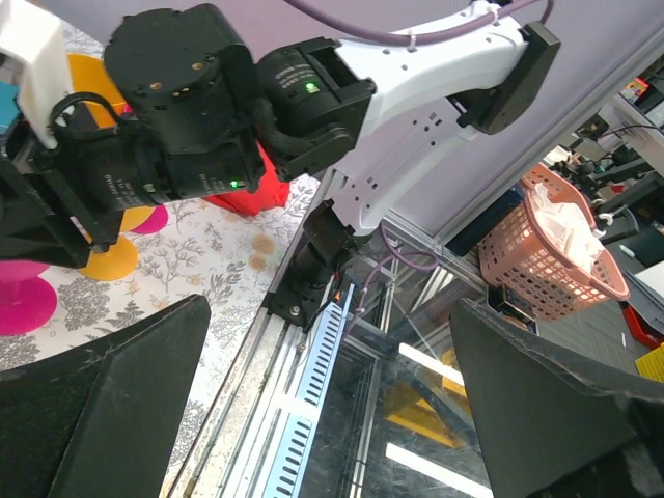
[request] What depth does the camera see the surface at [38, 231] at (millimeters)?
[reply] about 280 millimeters
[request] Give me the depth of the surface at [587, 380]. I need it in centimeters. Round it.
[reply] about 8 centimeters
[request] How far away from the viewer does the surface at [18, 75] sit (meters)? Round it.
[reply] about 0.21 meters
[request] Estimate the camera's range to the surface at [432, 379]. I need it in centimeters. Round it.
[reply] about 66 centimeters
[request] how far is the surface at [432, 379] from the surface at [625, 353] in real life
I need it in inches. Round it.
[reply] about 126 inches
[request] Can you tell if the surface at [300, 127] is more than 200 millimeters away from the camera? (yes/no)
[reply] yes
